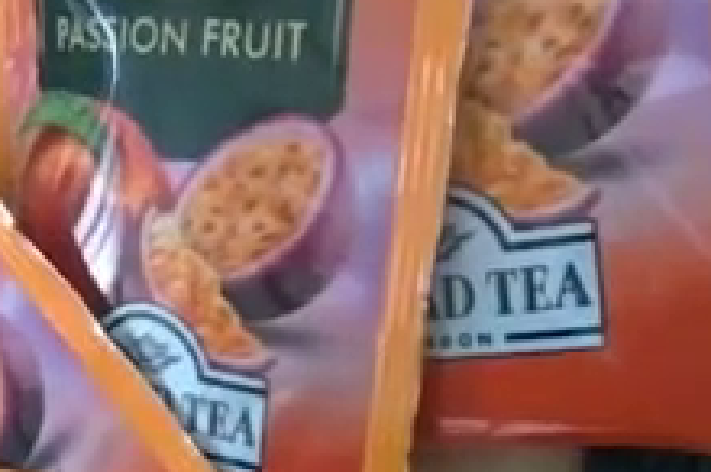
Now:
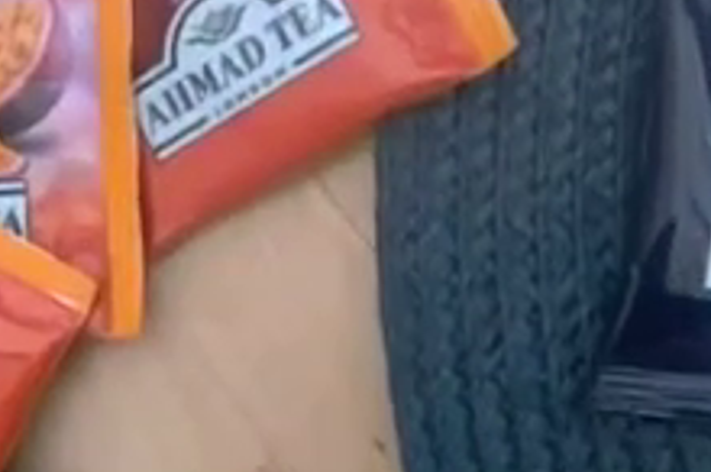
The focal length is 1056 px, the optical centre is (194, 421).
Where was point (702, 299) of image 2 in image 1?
out of view
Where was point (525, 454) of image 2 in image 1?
out of view
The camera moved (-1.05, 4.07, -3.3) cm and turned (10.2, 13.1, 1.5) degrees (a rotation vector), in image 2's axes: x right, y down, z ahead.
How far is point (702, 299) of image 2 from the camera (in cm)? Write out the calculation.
In image 1: out of view, so can't triangulate
Depth by eye ≈ 13.4 cm
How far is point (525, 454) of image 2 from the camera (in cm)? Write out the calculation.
In image 1: out of view, so can't triangulate
Depth by eye ≈ 14.3 cm
